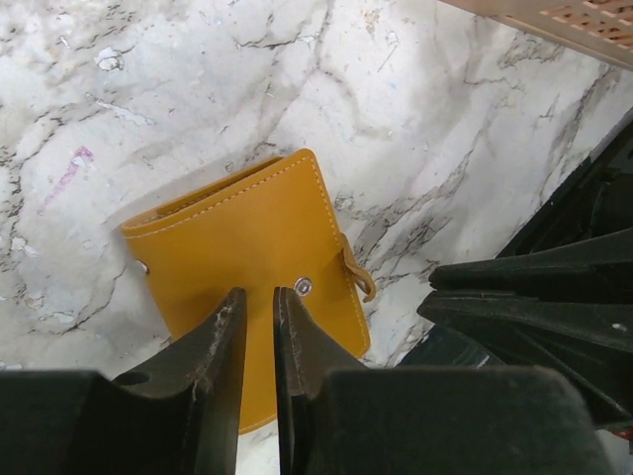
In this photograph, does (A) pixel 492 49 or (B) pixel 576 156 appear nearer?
(A) pixel 492 49

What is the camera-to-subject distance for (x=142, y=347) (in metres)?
0.163

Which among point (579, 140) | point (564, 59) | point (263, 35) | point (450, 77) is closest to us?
point (263, 35)

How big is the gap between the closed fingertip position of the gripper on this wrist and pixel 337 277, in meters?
0.045

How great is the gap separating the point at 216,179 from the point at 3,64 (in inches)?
3.02

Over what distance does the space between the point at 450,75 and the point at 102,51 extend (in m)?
0.175

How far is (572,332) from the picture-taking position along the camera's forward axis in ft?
0.482

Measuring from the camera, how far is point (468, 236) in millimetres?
275

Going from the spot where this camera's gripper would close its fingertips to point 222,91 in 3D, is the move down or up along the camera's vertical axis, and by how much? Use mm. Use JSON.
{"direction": "up", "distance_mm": 76}

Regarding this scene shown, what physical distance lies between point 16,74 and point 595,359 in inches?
8.52

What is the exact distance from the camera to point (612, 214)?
330 millimetres

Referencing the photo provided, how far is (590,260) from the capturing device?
0.156m

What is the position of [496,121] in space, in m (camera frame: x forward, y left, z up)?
(0.267, -0.108, 0.070)

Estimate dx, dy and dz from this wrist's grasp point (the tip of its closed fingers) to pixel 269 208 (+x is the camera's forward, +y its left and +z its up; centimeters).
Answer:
(1.0, -0.1, 3.1)

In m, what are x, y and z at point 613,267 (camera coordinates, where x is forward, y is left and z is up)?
(0.151, -0.100, -0.010)

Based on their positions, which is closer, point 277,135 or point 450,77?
point 277,135

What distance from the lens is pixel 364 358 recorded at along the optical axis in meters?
0.243

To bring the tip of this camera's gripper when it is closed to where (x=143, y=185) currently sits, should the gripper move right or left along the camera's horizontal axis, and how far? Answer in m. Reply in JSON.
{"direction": "left", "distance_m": 0.044}

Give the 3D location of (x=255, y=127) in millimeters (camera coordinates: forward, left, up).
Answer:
(173, 25, 45)

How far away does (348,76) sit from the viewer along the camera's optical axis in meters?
0.195

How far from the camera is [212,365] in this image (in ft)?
0.259

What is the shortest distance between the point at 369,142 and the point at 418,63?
0.162ft

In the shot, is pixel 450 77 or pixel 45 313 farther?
pixel 450 77

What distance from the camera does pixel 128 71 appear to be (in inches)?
5.53

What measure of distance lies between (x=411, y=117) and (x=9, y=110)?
176mm

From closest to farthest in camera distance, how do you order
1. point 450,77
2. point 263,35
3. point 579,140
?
point 263,35 < point 450,77 < point 579,140

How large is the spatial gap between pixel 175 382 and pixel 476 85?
0.239 m
